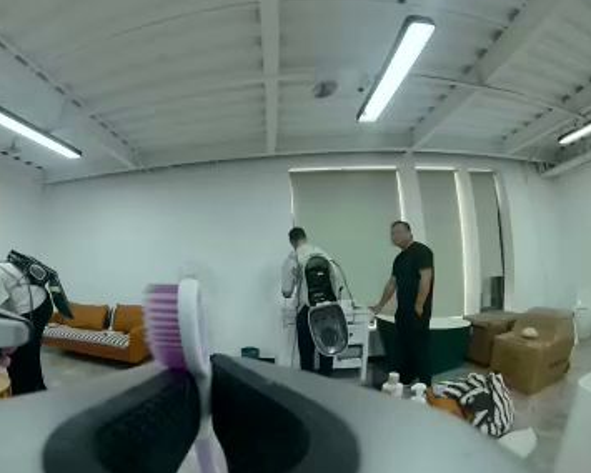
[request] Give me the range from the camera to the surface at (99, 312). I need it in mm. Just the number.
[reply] 2526
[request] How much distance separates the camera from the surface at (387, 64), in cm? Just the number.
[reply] 155.1
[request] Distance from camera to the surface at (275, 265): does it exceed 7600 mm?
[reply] No
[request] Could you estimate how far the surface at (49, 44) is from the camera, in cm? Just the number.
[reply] 89.7
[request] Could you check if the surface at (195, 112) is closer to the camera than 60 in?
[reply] No
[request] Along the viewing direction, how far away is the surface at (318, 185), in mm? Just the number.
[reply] 3396
